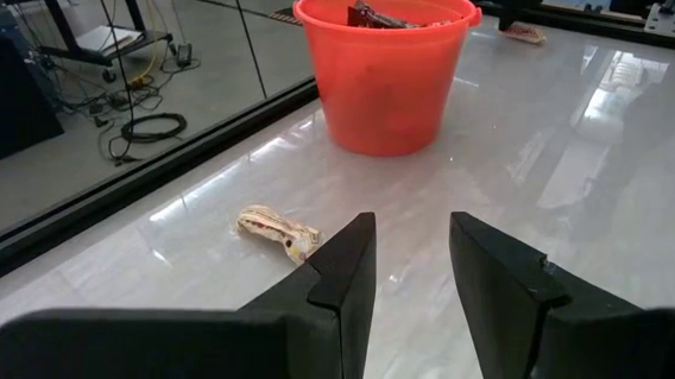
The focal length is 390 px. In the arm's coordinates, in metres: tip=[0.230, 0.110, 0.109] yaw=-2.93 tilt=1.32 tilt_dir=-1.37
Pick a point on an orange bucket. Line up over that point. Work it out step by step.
Orange bucket: at (392, 64)
Going straight down, the gripper lands: below the image
Gap right in the image ≈ 0.002 m
Gap up in the image ≈ 0.211 m
Image right, in the arm's axes = (cos(yaw), sin(yaw)) = (cos(-2.93), sin(-2.93)) = (-0.978, -0.210)
Image up, in the arm's axes = (-sin(yaw), cos(yaw)) = (0.210, -0.978)
Move = gap right · image right + gap up · image up = 0.002 · (-0.978, -0.210) + 0.211 · (0.210, -0.978) = (0.042, -0.207) m
New position = tip + move = (0.230, 0.110) + (0.042, -0.207) = (0.272, -0.097) m
Distance to move = √(0.042² + (-0.207)²) = 0.211 m
Lined up before moving (within 0.02 m)? 0.211 ≥ 0.02, so no
